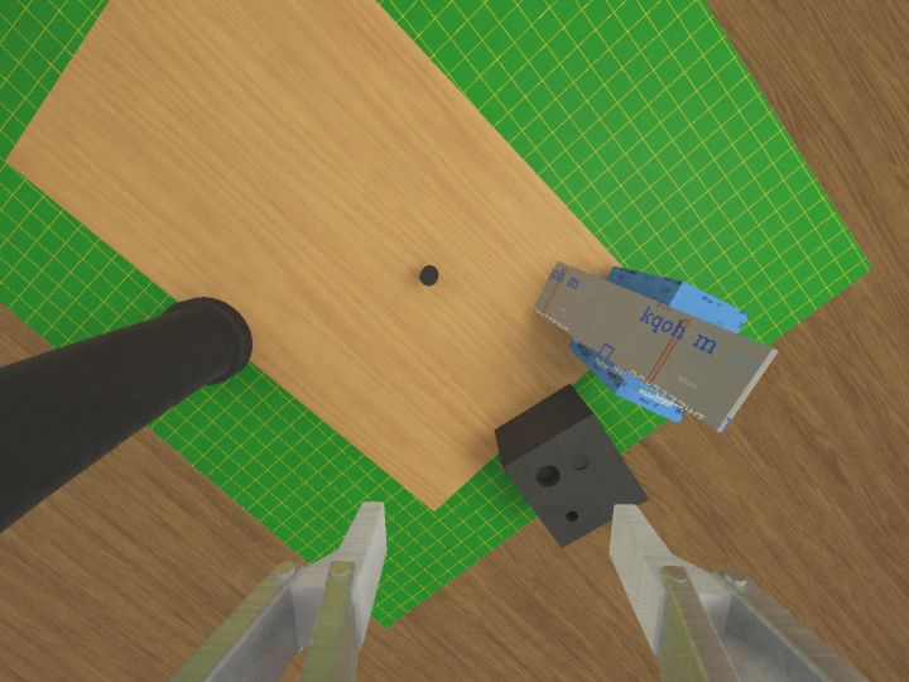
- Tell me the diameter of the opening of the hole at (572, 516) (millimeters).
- 12 mm.
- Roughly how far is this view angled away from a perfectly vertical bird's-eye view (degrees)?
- 15°.
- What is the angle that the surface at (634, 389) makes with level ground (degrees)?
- 0°.
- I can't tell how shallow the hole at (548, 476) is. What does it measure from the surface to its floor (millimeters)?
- 17 mm.
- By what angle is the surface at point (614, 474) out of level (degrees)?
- 0°.
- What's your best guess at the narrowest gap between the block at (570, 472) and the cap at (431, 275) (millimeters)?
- 173 mm.
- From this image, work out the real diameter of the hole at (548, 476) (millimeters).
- 23 mm.
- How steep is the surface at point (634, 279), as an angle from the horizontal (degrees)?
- 90°.
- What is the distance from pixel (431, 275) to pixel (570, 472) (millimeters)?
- 228 mm.
